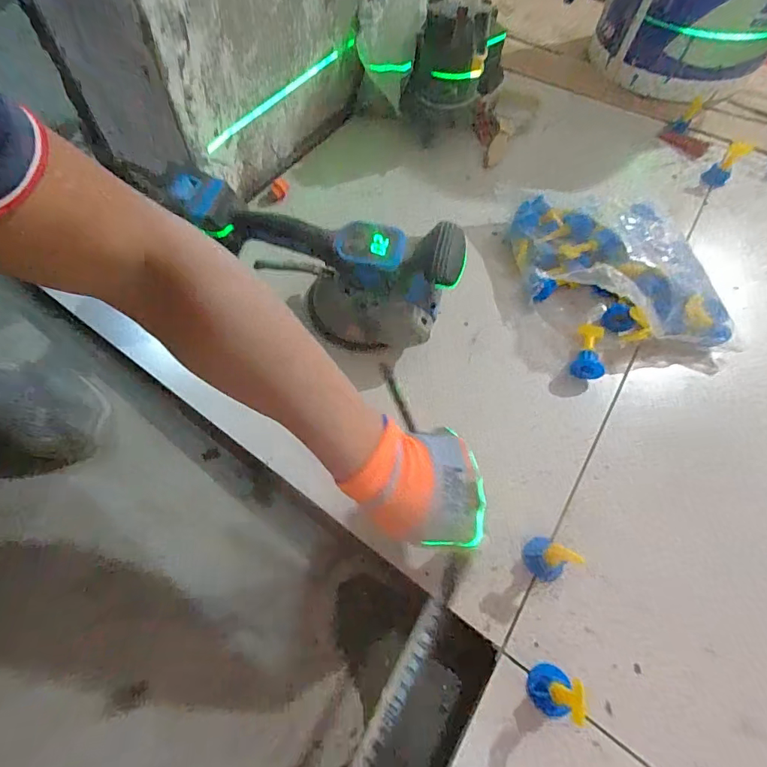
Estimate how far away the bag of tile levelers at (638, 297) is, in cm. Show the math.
Edge pixels: (514, 213), (731, 340)
Physical size ≈ 29.4 cm
Apparent size = √((731 − 514)² + (340 − 213)²) = 251 px
Focal length ≈ 440 px
Depth = focal length × physical size ÷ apparent size = 440 × 29.4 ÷ 251 = 51.5 cm
